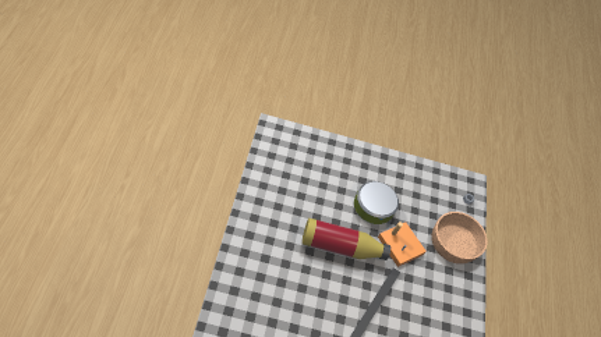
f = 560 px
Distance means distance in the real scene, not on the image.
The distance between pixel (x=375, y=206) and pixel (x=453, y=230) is 7.0 in.
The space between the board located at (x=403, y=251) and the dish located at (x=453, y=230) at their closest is 1.0 in.
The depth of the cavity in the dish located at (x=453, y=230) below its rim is 1.2 in.
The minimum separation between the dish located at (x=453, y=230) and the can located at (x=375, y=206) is 3.2 in.
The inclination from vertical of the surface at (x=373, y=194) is 90°.
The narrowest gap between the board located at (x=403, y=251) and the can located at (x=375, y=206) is 0.7 in.
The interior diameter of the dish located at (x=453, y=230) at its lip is 3.9 in.
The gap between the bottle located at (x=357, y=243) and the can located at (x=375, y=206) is 1.8 in.
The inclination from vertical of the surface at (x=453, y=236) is 90°.
